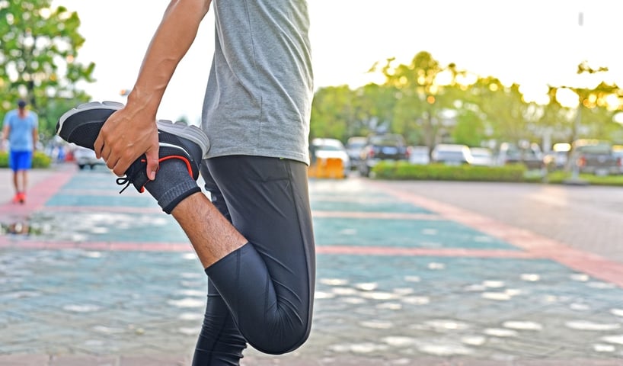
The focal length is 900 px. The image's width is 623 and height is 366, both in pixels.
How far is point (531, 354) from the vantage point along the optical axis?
177 inches

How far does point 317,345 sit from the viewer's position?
4551mm

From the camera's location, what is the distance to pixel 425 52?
1817 inches

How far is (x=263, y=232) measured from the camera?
6.97 feet

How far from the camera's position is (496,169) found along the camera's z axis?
30.3 metres

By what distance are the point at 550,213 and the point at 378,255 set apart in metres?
7.68

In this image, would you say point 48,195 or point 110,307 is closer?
point 110,307

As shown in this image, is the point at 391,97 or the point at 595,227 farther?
the point at 391,97

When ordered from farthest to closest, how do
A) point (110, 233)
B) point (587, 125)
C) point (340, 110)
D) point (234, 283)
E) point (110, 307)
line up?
point (587, 125)
point (340, 110)
point (110, 233)
point (110, 307)
point (234, 283)

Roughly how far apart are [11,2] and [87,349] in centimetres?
3426

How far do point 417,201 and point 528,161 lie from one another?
26.2 metres

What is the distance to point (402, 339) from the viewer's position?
4.77 m

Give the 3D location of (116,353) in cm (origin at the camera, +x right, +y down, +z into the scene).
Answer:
(-92, 80, 423)

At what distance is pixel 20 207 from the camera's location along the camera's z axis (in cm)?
1262

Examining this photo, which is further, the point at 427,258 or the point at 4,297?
the point at 427,258

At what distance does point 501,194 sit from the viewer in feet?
71.2

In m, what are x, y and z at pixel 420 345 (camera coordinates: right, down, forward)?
(0.56, 0.84, 4.65)

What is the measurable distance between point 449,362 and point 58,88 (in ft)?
117

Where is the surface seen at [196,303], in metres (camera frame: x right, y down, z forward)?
(-0.73, 0.76, 5.71)

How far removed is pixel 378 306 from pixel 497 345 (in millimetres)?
1225

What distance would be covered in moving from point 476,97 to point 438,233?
45597mm

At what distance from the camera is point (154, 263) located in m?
7.52

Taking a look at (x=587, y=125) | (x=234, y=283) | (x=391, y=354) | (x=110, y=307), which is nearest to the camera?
(x=234, y=283)
